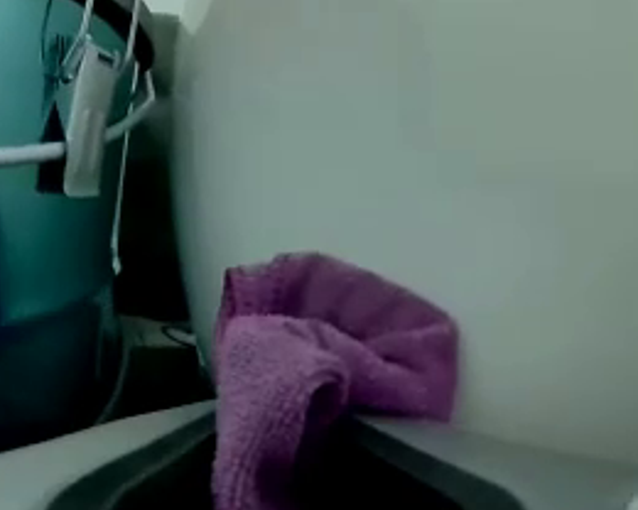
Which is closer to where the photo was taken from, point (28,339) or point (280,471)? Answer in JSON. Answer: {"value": "point (280,471)"}
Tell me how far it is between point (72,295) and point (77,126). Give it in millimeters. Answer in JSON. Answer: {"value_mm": 85}
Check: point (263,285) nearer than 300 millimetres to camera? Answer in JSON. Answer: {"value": true}
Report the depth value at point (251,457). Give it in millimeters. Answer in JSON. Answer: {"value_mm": 83}
